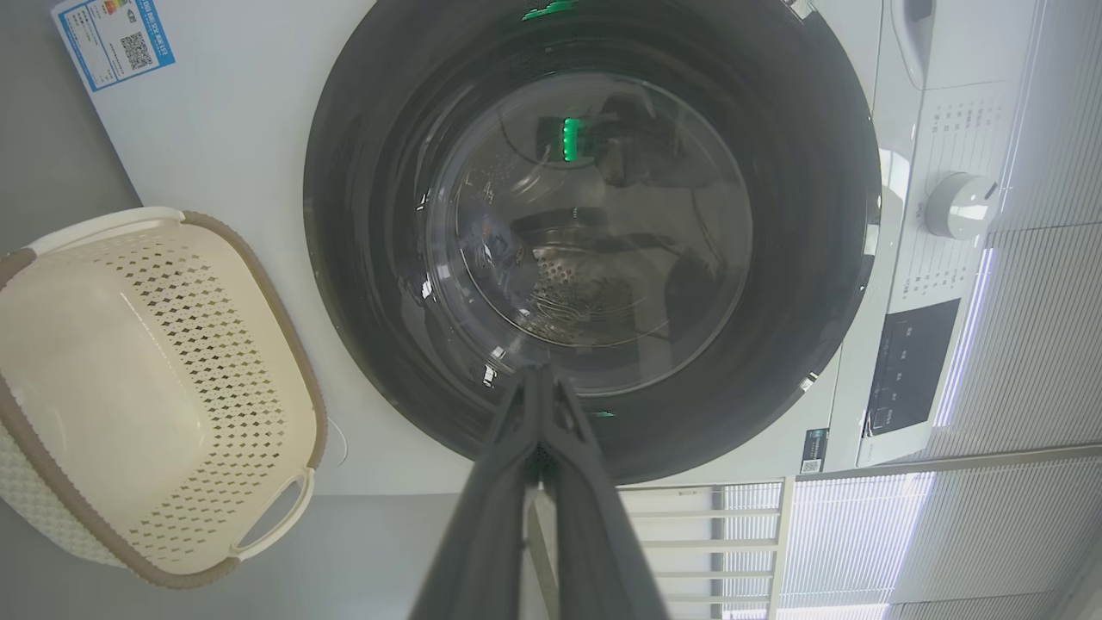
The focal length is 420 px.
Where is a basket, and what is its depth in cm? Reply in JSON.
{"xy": [162, 414], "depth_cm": 41.2}
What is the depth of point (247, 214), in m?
0.389
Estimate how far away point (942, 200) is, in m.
0.320
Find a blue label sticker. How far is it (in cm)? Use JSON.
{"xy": [113, 28], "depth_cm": 33.3}
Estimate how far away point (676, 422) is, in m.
0.391
